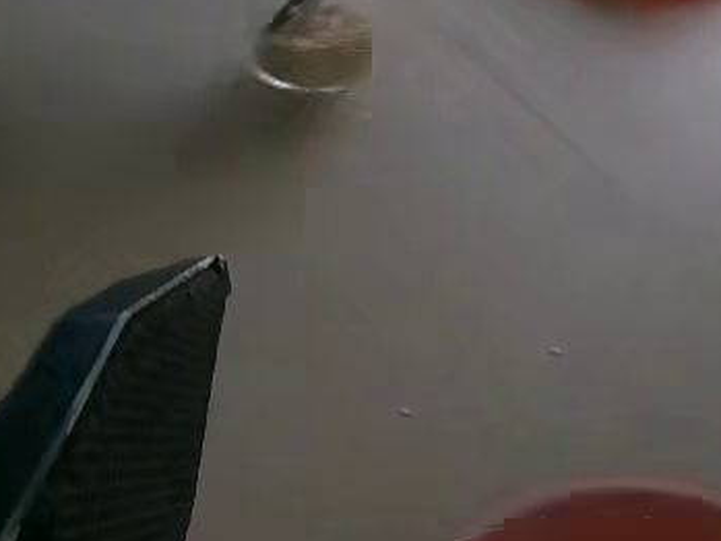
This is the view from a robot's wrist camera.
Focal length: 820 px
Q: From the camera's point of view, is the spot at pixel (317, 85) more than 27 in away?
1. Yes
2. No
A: 2
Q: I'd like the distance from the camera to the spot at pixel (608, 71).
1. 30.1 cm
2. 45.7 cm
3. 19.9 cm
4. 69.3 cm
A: 2
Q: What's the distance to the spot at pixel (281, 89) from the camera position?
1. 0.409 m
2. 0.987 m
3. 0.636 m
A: 1
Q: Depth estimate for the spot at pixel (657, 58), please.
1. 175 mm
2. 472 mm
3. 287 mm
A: 2
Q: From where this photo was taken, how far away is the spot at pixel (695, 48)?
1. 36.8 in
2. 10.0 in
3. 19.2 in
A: 3
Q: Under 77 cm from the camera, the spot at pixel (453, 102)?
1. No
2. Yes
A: 2
